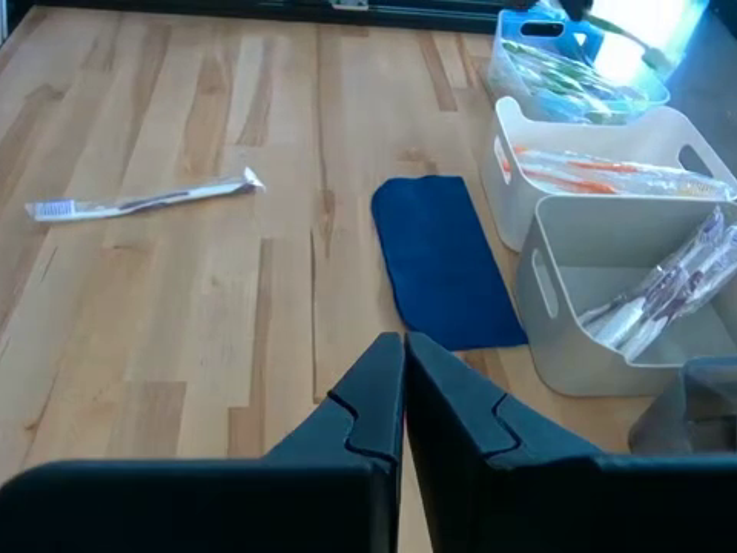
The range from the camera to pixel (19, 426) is 31.5 cm.
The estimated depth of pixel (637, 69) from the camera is 54.2 cm.
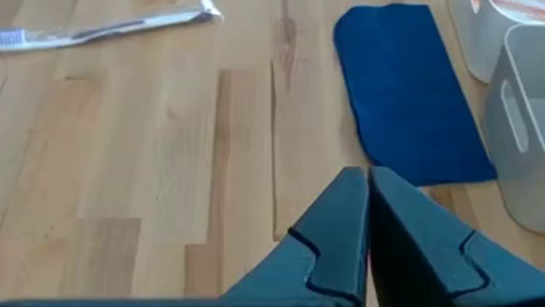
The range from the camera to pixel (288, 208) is 36.8 cm.
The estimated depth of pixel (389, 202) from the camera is 8.6 cm.
